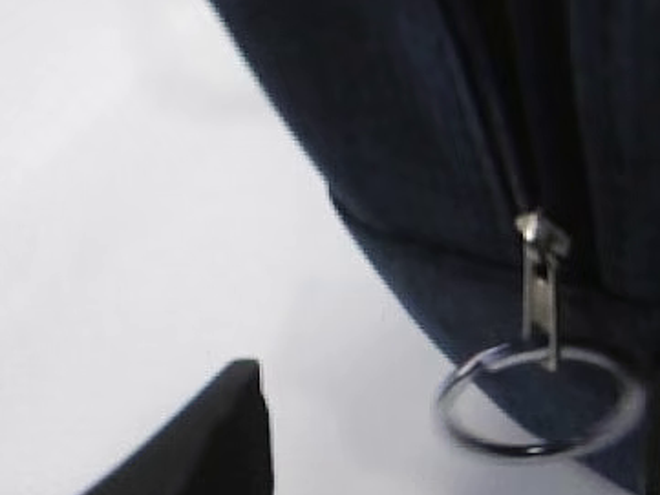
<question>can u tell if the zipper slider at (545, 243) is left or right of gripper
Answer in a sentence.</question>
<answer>I'm going with right.</answer>
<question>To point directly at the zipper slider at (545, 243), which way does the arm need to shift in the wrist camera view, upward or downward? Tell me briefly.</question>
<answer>Needs to go up.</answer>
